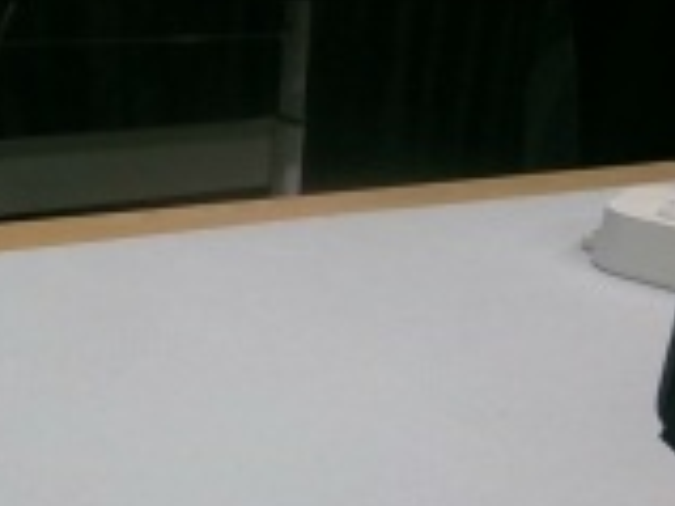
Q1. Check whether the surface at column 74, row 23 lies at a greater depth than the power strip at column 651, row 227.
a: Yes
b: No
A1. a

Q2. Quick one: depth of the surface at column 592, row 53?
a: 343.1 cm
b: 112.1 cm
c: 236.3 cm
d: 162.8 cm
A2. d

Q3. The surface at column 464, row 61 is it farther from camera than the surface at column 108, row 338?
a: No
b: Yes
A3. b

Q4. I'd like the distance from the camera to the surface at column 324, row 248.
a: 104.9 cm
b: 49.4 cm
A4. b

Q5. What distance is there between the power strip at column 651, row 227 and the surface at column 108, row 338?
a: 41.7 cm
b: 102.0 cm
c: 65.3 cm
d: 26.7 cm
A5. d

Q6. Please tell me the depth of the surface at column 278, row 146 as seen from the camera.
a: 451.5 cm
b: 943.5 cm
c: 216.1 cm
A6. c

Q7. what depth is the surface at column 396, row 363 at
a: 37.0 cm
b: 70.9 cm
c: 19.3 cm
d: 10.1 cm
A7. a

